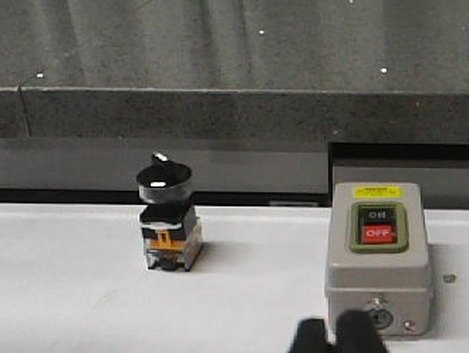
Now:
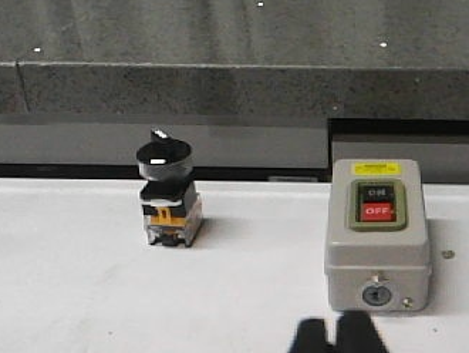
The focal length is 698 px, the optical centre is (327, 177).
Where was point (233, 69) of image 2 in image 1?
[235, 93]
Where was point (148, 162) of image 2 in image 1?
[148, 185]
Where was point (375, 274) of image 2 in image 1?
[376, 296]
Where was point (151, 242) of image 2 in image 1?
[150, 266]
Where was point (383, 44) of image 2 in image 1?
[383, 70]
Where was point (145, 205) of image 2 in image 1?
[145, 228]
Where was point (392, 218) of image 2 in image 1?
[393, 240]
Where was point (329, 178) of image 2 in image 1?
[329, 202]
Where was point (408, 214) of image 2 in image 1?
[409, 236]
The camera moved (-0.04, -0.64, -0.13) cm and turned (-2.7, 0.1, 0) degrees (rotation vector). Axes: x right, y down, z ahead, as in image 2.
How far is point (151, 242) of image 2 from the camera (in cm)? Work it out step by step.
Same point in image 1: (150, 266)
Lens distortion: small
Without the rotation = (150, 266) rotated by (2.7, -0.1, 0) degrees = (150, 233)
Parallax in y = 233 - 242 = -9 px, too small to triangulate
Depth ≈ 46.6 cm
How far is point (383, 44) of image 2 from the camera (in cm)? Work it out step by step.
Same point in image 1: (383, 70)
Lens distortion: small
Without the rotation = (383, 70) rotated by (2.7, -0.1, 0) degrees = (382, 36)
Parallax in y = 36 - 44 = -8 px, too small to triangulate
Depth ≈ 52.9 cm
